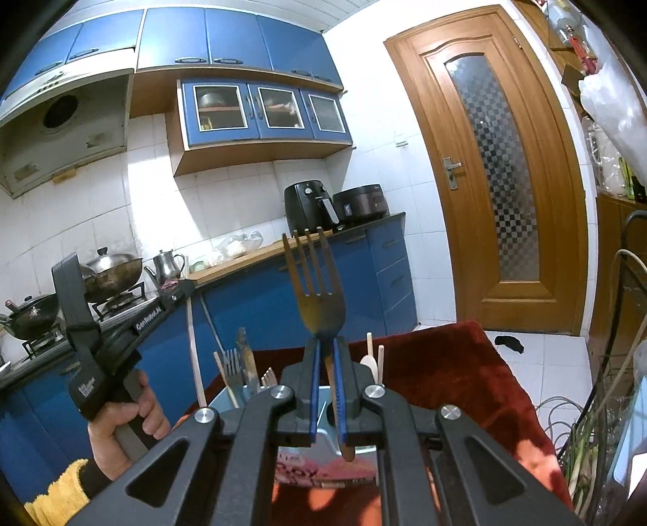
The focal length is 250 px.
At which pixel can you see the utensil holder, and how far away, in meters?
(226, 400), 0.263 meters

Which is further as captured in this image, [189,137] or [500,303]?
[500,303]

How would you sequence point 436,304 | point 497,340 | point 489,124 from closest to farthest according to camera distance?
point 489,124 < point 497,340 < point 436,304

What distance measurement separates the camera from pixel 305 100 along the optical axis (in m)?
1.20

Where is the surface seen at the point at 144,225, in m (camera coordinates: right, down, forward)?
(-0.859, -0.262, 0.939)

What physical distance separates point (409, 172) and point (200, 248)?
1.25m

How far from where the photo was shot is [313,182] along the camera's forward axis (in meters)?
1.24

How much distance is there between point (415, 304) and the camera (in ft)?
5.33

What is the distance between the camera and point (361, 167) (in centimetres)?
153.6

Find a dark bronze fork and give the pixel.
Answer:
[322, 315]

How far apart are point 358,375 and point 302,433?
35 millimetres

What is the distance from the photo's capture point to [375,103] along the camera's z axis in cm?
125.5

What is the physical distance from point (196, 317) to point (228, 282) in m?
0.15

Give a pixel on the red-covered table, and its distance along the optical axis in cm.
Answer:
[445,364], 35.5 cm

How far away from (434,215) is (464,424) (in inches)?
57.74

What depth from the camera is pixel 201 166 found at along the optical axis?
1.06 meters

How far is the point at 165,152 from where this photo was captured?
0.97 m

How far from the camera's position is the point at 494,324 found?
121.6 cm

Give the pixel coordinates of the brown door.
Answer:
(492,161)

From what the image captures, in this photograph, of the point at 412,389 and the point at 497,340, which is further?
the point at 497,340

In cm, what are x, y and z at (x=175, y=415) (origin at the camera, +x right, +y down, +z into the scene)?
(-47.7, 43.1, 60.2)
